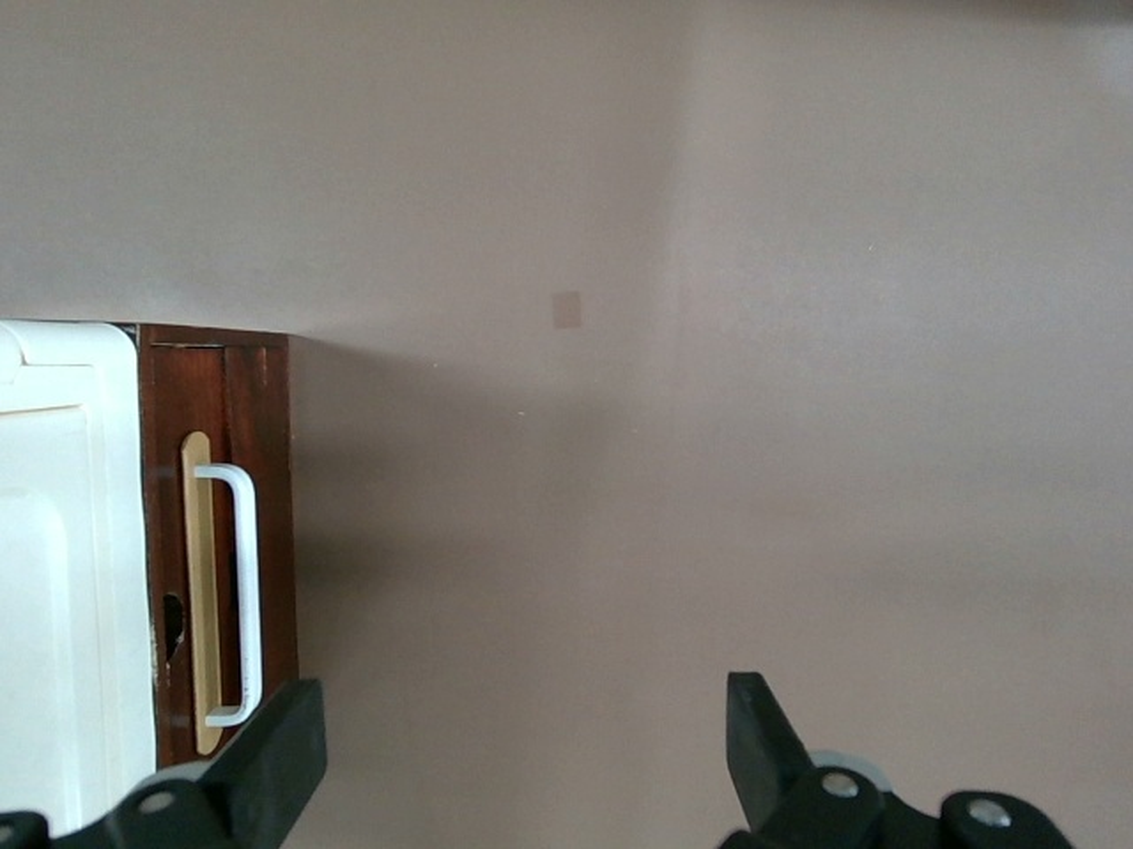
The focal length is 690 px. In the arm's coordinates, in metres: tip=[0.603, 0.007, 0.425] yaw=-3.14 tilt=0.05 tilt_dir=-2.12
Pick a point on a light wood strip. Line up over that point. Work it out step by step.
Light wood strip: pixel (197, 586)
Spot straight below the gripper: (541, 436)
Gap right in the picture ≈ -0.212 m
Gap up in the picture ≈ -0.070 m
Picture right, in the arm's axes = (cos(yaw), sin(yaw)) = (cos(-3.14), sin(-3.14)) = (-1.000, -0.002)
Picture up, in the arm's axes = (-sin(yaw), cos(yaw)) = (0.002, -1.000)
Move = gap right × picture right + gap up × picture up = -0.212 × (-1.000, -0.002) + (-0.070) × (0.002, -1.000) = (0.212, 0.070) m
New position = tip + move = (0.603, 0.007) + (0.212, 0.070) = (0.815, 0.077) m
Length of the move = √(0.212² + 0.070²) = 0.223 m
Lined up to begin with (within 0.02 m)? 0.223 ≥ 0.02, so no
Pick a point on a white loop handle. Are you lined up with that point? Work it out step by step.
White loop handle: pixel (241, 593)
Spot straight below the gripper: (541, 436)
Gap right in the picture ≈ -0.188 m
Gap up in the picture ≈ -0.077 m
Picture right, in the arm's axes = (cos(yaw), sin(yaw)) = (cos(-3.14), sin(-3.14)) = (-1.000, -0.002)
Picture up, in the arm's axes = (-sin(yaw), cos(yaw)) = (0.002, -1.000)
Move = gap right × picture right + gap up × picture up = -0.188 × (-1.000, -0.002) + (-0.077) × (0.002, -1.000) = (0.188, 0.077) m
New position = tip + move = (0.603, 0.007) + (0.188, 0.077) = (0.791, 0.084) m
Length of the move = √(0.188² + 0.077²) = 0.203 m
Lined up (within 0.02 m)? 0.203 ≥ 0.02, so no
